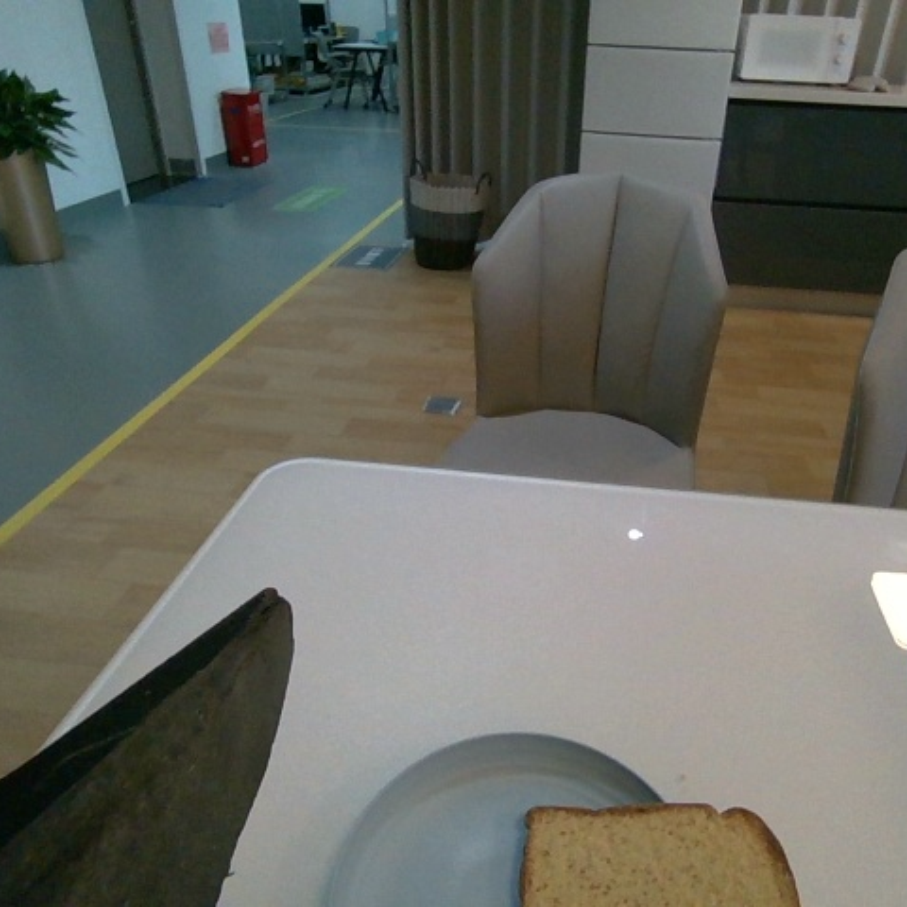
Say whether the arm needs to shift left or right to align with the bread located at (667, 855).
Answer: Right!
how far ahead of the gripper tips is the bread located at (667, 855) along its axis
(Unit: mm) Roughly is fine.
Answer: Roughly 161mm.
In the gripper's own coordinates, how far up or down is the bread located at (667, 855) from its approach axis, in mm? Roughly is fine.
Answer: Estimate: 306mm down.
